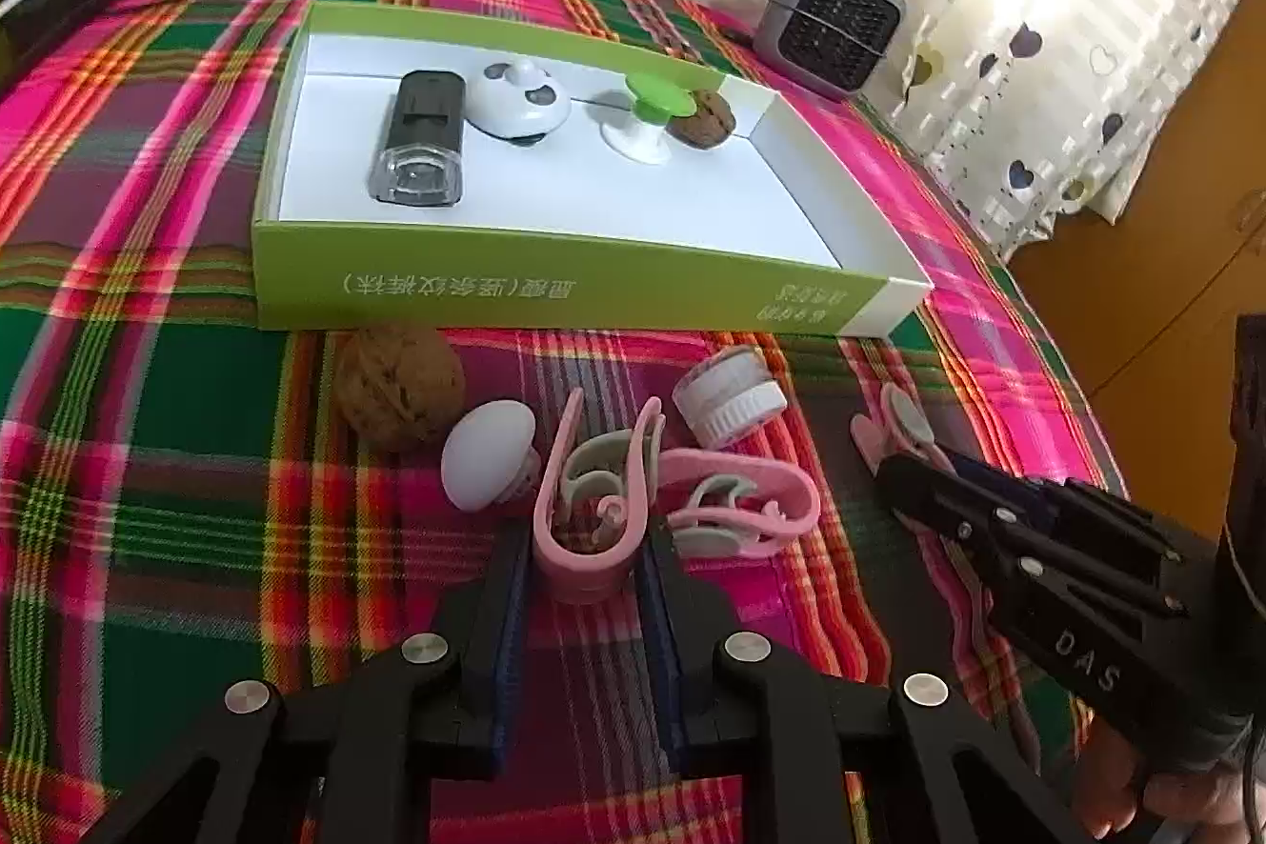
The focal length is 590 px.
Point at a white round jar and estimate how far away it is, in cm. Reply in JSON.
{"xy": [728, 397], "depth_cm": 14.9}
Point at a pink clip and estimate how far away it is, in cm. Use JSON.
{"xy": [594, 502], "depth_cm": 12.1}
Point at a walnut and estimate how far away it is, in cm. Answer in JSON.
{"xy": [703, 117], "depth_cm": 25.2}
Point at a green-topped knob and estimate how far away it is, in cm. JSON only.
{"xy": [649, 113], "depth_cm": 22.9}
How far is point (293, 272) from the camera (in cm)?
12.1
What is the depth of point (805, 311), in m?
0.20
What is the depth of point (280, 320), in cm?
13.2
